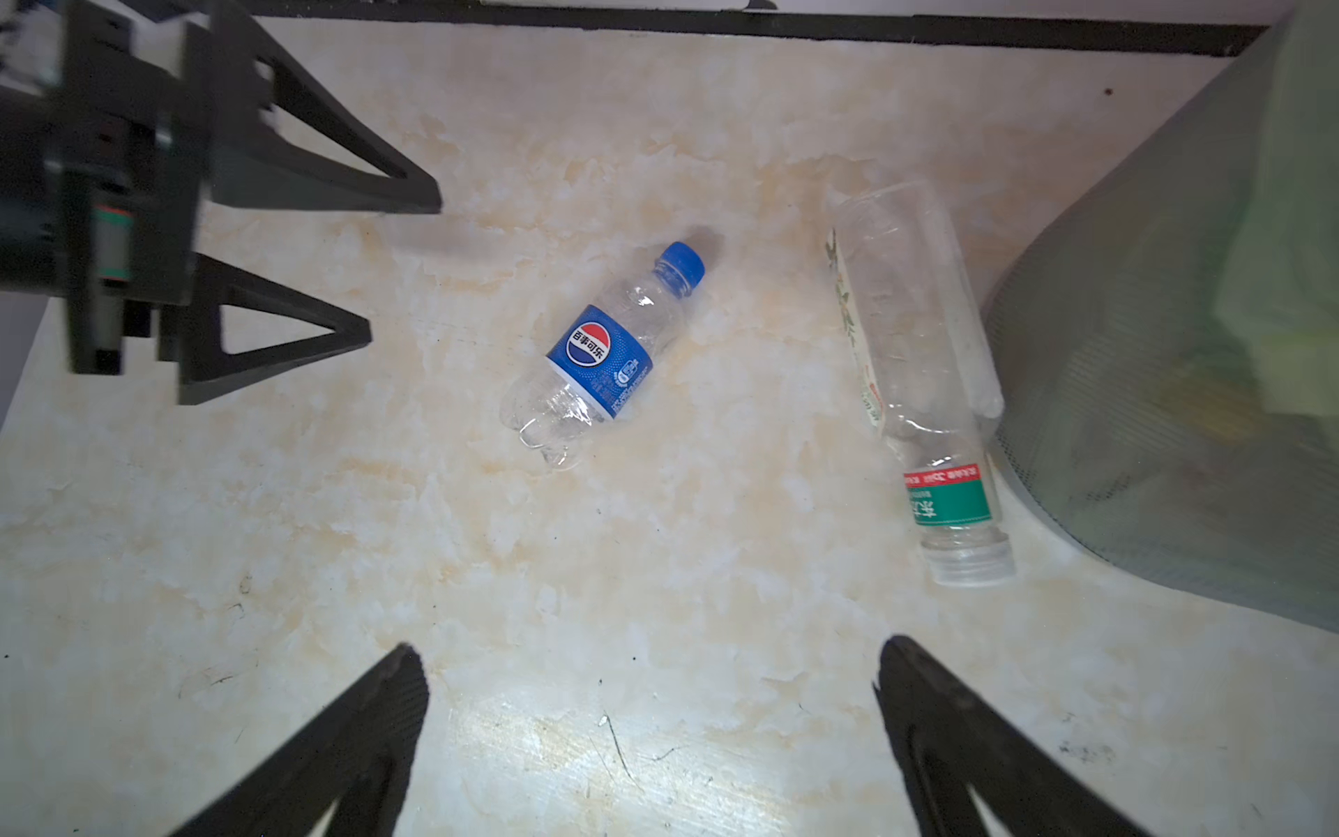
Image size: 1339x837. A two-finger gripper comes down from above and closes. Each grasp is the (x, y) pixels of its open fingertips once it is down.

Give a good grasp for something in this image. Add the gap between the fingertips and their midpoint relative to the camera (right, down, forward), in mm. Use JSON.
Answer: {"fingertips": [[585, 295], [640, 419]], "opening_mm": 88, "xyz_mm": [-25, -26, 305]}

